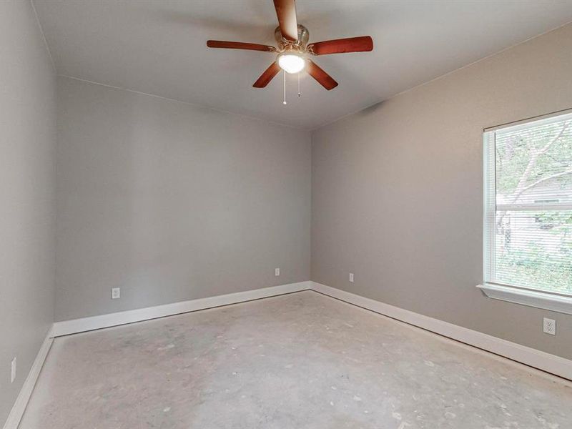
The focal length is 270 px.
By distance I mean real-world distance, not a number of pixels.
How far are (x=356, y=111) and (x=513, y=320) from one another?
3.00 meters

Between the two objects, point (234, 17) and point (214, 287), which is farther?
point (214, 287)

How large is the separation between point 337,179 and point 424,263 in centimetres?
180

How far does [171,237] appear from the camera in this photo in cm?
354

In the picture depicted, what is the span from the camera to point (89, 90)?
3.10 metres

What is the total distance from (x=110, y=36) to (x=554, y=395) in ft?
14.1

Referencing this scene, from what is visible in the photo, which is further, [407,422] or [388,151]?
[388,151]

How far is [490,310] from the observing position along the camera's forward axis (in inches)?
94.7

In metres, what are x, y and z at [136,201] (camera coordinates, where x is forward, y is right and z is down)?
(3.34, -1.76, -0.15)

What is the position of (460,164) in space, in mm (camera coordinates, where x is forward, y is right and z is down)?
(2663, 1757, -506)

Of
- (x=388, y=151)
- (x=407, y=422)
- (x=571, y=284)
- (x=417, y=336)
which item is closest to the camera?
(x=407, y=422)

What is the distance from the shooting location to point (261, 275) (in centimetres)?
421

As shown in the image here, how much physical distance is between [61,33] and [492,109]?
3.74 metres

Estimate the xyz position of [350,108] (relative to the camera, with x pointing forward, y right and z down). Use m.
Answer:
(3.72, 0.90, -1.46)

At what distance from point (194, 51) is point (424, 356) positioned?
3388 mm

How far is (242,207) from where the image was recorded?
4072 millimetres

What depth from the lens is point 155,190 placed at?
345 centimetres

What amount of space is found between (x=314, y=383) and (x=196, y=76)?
307 cm

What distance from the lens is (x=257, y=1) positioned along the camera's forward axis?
74.5 inches

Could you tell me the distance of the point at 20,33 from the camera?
178 cm

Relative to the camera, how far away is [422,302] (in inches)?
117

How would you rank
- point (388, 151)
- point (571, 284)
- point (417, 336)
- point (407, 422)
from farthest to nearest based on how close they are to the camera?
point (388, 151) → point (417, 336) → point (571, 284) → point (407, 422)

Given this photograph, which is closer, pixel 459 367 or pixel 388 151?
pixel 459 367
